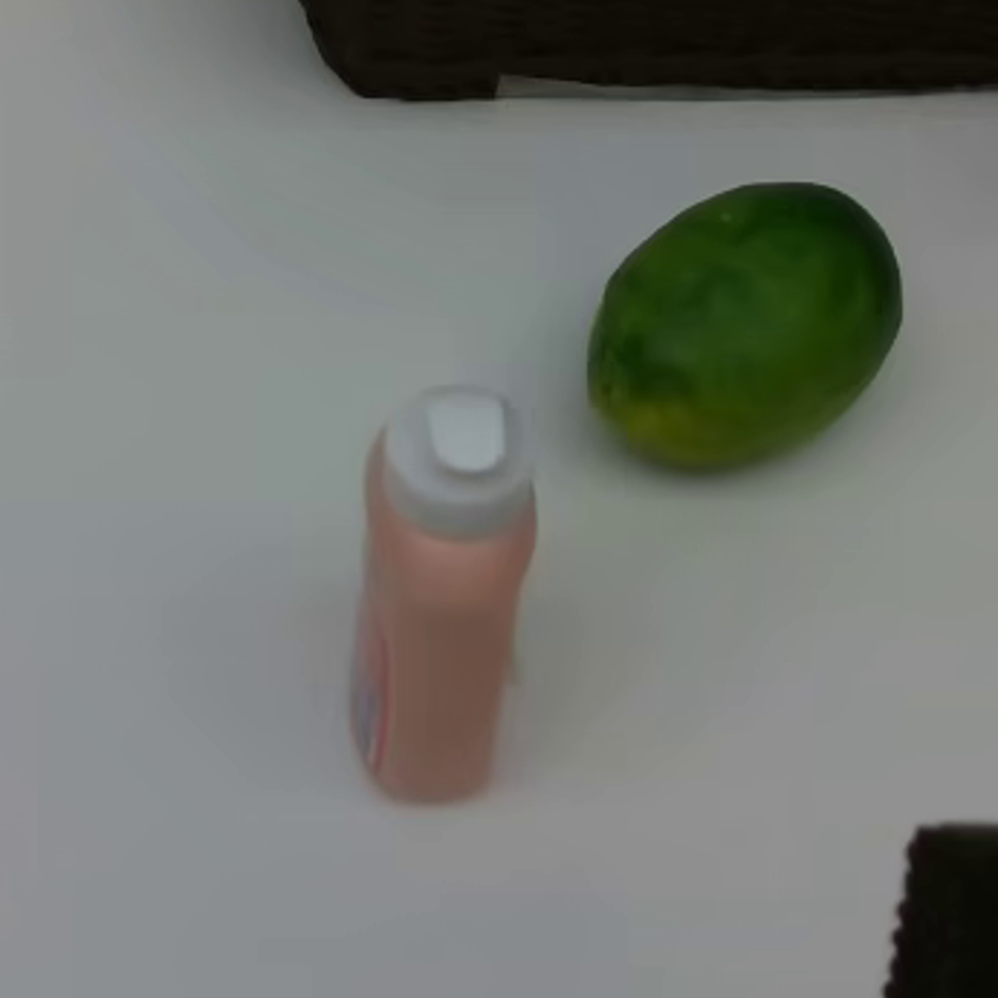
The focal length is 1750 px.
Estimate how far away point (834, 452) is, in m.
0.459
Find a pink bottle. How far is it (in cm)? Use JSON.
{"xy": [452, 461], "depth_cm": 31.4}
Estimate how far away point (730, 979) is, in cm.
37.3
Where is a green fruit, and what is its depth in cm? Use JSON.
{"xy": [750, 322], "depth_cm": 40.8}
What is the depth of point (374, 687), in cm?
37.7
